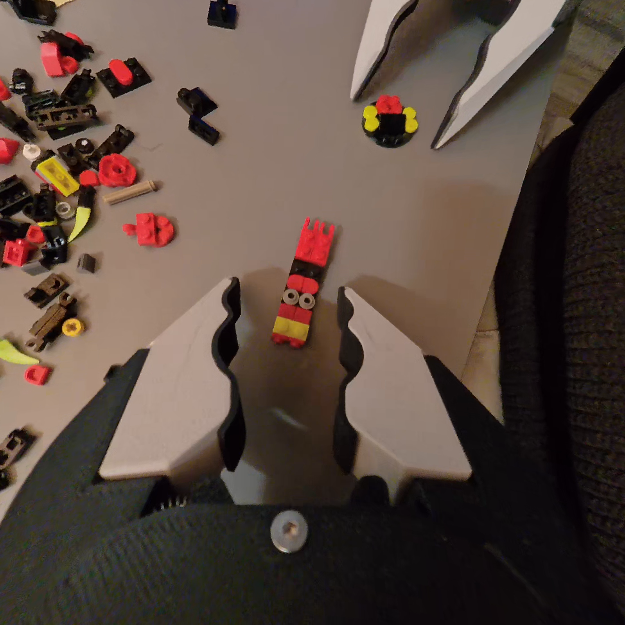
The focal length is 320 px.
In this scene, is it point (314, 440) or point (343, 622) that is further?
point (314, 440)

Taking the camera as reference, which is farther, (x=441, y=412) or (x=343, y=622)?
(x=441, y=412)

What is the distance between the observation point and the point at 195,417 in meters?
0.07

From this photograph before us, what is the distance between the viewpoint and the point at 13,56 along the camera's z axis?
0.546 feet

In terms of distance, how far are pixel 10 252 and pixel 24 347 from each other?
4.5cm

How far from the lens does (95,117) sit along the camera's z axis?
15.9 cm

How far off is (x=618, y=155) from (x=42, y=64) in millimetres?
301

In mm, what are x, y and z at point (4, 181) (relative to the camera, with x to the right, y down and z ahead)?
(-151, -64, 146)

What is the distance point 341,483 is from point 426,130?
20.7 centimetres

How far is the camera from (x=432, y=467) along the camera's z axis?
0.212 feet

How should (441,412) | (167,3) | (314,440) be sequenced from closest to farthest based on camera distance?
(441,412)
(314,440)
(167,3)

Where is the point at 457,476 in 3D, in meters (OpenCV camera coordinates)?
(0.028, 0.032, 0.063)

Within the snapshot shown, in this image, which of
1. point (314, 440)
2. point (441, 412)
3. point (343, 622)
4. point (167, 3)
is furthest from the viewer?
point (167, 3)

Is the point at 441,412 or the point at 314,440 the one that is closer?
the point at 441,412

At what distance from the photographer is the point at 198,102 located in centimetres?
17.1

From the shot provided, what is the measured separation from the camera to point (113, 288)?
0.15 metres

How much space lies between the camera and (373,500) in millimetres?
58

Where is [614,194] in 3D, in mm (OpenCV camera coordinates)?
(135, -53, 150)

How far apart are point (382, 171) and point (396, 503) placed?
174 mm

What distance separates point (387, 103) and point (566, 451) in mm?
203

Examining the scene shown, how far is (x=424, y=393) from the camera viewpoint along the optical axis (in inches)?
3.20

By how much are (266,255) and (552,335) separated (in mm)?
144

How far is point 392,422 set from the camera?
0.240 ft
